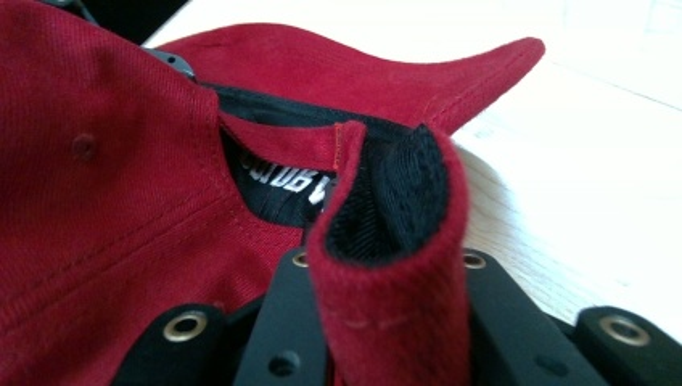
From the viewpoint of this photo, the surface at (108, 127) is 0.163 m away.
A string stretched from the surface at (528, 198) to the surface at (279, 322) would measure 0.173 m.
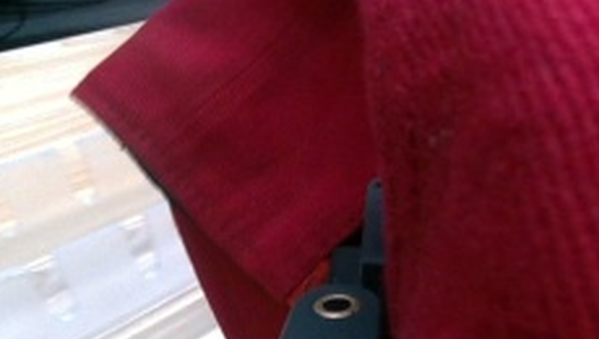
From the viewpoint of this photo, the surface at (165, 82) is 0.148 m away.
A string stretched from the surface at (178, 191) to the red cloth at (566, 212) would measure 0.109 m.
